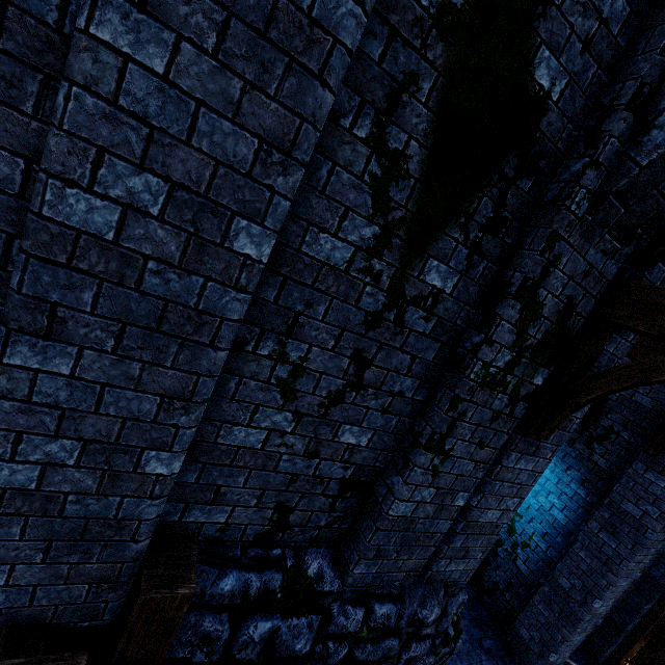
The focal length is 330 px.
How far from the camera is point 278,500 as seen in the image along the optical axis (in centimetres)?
293

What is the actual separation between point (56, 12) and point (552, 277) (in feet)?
11.0

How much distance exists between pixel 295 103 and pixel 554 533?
964cm

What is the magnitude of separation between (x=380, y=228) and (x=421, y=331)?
954 mm

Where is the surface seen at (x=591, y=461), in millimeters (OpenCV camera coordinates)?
(5695, 2842, 7305)

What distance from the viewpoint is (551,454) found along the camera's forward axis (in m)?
3.70

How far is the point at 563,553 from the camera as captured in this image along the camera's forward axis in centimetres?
723

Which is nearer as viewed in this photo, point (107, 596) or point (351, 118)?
point (351, 118)

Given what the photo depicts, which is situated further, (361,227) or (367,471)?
(367,471)

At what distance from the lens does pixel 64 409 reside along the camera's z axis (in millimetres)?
1771

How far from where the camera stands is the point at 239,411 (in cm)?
247

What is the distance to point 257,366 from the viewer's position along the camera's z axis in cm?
238

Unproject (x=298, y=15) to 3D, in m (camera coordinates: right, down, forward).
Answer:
(-0.15, -1.43, 1.50)

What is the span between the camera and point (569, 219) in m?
2.51

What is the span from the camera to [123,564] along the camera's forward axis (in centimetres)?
227

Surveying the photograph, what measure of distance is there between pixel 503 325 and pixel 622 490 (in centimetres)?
657

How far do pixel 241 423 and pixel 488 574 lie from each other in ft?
30.2

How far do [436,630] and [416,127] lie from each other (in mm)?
5104

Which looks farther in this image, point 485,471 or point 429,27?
point 485,471

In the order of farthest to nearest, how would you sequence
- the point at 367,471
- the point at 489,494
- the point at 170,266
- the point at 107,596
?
1. the point at 489,494
2. the point at 367,471
3. the point at 107,596
4. the point at 170,266

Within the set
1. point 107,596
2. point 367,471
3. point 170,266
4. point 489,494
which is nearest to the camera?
point 170,266

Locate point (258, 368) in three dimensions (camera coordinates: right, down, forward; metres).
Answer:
(-0.53, 0.26, 2.39)

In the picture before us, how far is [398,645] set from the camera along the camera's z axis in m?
3.49
